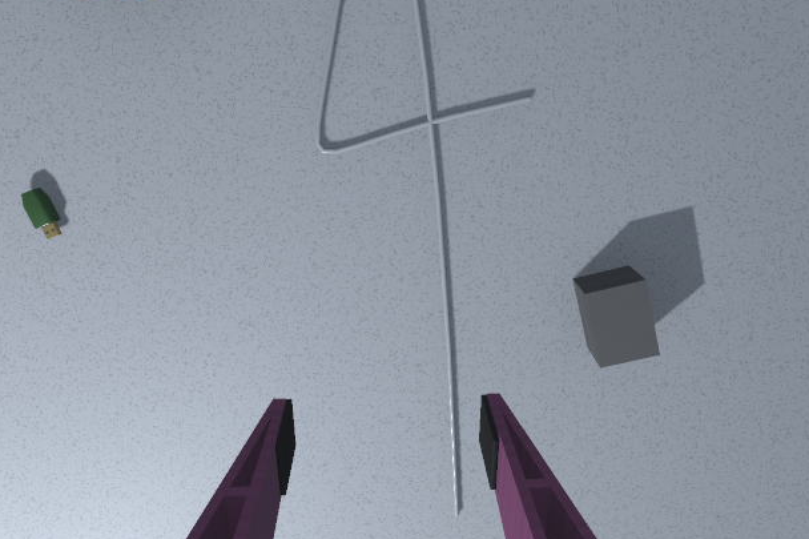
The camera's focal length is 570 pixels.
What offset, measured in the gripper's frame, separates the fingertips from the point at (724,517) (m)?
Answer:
right by 0.191 m, then down by 0.174 m, then forward by 0.129 m
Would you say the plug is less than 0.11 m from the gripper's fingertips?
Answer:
no
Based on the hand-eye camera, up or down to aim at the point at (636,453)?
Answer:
down
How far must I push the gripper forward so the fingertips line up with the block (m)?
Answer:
0.127 m
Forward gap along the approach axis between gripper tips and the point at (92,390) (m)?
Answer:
0.165 m
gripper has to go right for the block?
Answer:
yes
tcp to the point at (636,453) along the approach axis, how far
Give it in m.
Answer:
0.137 m
